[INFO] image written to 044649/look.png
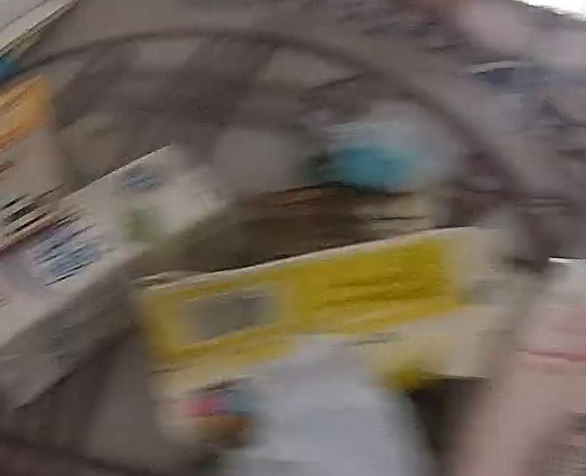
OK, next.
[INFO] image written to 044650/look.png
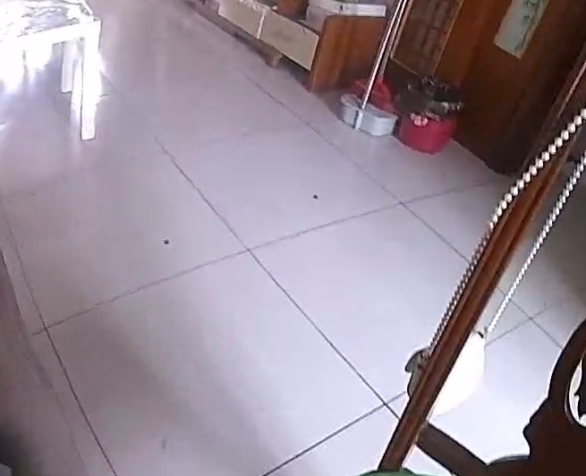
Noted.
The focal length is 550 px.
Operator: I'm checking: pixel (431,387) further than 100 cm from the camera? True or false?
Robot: false
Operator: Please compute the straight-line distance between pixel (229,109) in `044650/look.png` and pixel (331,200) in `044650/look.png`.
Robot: I'd say 71.0 cm.
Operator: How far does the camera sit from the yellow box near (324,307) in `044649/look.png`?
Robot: Roughly 19.2 cm.
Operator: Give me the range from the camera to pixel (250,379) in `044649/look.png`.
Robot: 17.9 cm from the camera.
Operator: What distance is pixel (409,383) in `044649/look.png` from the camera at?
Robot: Depth: 17.8 cm.
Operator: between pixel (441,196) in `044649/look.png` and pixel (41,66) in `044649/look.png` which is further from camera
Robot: It's pixel (41,66) in `044649/look.png`.
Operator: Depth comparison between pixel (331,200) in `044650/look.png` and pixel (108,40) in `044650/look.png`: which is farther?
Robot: It would be pixel (108,40) in `044650/look.png`.
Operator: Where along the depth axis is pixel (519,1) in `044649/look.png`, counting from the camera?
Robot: Close to 53.7 cm.
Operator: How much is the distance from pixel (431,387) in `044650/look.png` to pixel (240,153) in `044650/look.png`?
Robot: 151.1 cm
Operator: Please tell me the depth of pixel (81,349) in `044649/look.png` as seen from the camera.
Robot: The camera is 20.5 cm from pixel (81,349) in `044649/look.png`.
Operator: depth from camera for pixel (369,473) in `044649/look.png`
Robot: Estimated at 14.2 cm.
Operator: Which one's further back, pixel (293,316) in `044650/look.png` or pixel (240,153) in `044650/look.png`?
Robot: I'd go with pixel (240,153) in `044650/look.png`.
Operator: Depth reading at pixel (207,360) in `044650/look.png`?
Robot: About 121.8 cm from the camera.
